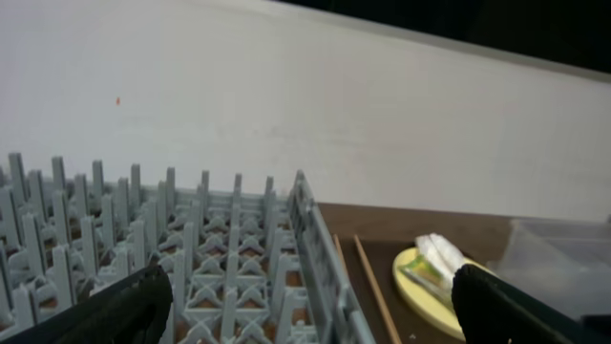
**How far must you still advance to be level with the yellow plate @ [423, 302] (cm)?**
about 23.7 cm

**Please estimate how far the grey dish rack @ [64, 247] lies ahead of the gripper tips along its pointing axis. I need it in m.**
about 0.157 m

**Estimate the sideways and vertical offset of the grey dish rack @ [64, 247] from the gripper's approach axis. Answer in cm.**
left by 22.9 cm; down by 11.9 cm

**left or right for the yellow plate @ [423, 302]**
right

